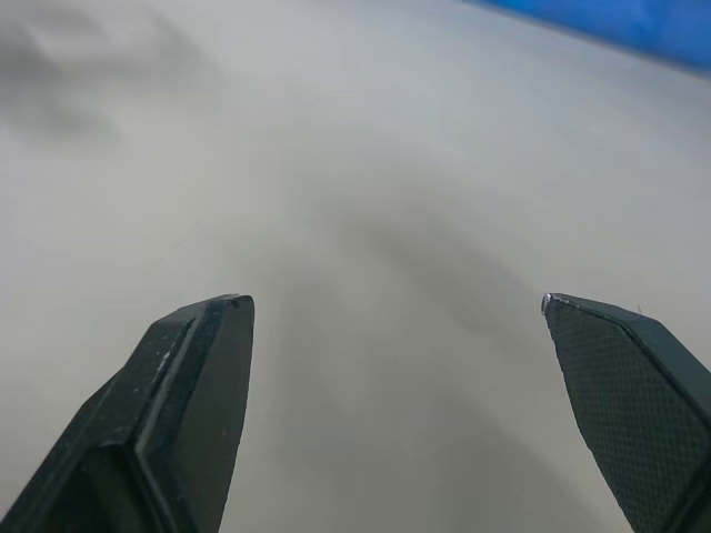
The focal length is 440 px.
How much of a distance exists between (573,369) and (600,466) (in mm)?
18

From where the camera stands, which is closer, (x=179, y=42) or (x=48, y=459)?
(x=48, y=459)

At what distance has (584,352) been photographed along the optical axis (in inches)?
3.30

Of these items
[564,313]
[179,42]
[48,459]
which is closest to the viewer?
[48,459]

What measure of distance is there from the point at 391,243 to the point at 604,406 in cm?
10.0

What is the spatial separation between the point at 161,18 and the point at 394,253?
11.03 inches

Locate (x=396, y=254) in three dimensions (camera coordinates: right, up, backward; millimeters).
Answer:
(14, 5, -161)

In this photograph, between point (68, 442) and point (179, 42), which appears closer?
point (68, 442)

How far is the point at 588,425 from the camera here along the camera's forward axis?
0.268ft

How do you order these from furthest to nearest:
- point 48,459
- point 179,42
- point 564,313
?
point 179,42, point 564,313, point 48,459

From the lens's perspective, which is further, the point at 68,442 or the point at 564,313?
the point at 564,313

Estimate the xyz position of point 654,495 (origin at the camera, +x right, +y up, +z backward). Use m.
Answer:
(0.044, -0.034, -0.064)

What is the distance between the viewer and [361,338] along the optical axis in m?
0.134

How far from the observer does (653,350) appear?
0.066 metres

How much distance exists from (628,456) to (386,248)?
0.107 m

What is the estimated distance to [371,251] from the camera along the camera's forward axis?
6.39 inches

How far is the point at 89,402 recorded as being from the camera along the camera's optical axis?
6.0 cm

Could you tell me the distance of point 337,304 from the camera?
5.66 inches

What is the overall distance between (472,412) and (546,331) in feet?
0.134

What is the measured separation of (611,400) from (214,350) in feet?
0.222

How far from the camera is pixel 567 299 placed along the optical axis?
9.2 centimetres

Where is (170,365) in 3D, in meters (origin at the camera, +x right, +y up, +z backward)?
(-0.027, -0.014, -0.062)

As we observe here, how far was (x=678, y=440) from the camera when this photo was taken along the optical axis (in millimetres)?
60
